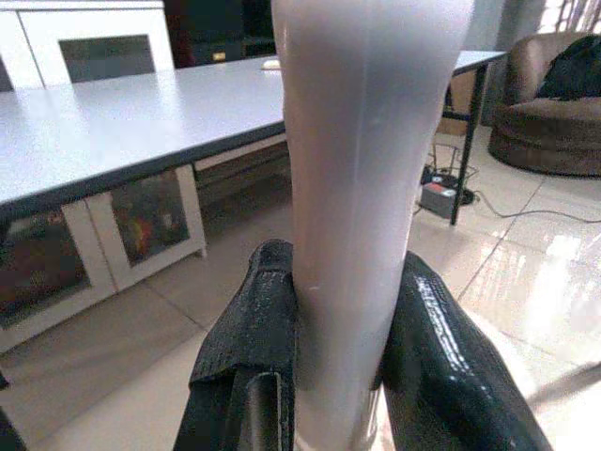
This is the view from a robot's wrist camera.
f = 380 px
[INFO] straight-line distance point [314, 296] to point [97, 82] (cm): 107
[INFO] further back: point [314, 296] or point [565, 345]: point [565, 345]
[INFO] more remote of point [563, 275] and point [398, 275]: point [563, 275]
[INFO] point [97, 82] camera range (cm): 94
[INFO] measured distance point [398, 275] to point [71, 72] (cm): 117
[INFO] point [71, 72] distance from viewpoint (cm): 98
